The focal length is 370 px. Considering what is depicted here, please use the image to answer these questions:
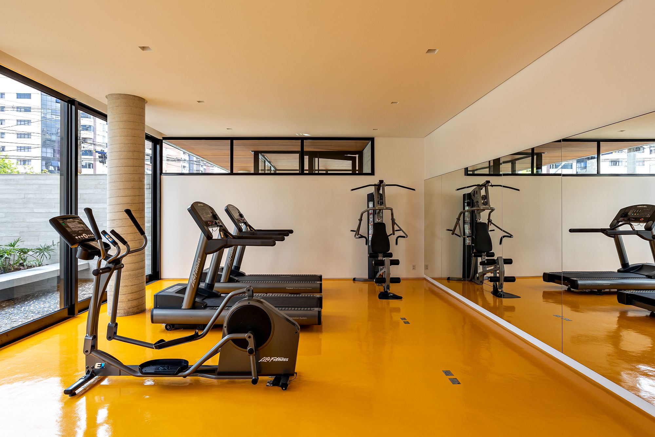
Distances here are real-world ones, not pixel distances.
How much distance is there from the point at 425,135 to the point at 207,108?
13.8 ft

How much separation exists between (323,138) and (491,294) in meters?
4.45

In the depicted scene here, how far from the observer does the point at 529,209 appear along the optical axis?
3.80 m

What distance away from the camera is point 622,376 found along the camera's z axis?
262 centimetres

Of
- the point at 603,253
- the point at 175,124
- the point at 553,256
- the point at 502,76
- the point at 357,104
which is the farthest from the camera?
the point at 175,124

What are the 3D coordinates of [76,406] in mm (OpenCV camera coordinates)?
(-1770, 1321, 2588)

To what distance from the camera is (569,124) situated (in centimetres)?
324

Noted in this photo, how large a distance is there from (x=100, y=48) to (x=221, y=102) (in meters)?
1.81

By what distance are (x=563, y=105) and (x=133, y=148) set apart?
16.1 ft

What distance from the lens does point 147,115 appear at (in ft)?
19.7

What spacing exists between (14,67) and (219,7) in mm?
2580

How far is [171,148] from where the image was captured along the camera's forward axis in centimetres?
752

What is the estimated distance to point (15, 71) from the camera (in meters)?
3.82

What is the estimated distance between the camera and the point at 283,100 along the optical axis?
16.8 feet

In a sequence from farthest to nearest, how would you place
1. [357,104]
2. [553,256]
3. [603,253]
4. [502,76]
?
1. [357,104]
2. [502,76]
3. [553,256]
4. [603,253]

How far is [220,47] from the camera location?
3.46 meters

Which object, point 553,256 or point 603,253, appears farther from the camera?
point 553,256

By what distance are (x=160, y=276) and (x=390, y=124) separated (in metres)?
5.38

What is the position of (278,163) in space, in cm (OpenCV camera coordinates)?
(-100, -112, 752)

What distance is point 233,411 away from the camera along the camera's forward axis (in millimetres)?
2523

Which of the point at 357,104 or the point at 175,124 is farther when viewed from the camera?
the point at 175,124

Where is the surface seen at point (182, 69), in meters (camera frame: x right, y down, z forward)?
(-1.58, -1.62, 4.00)

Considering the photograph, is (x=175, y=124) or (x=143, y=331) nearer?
(x=143, y=331)
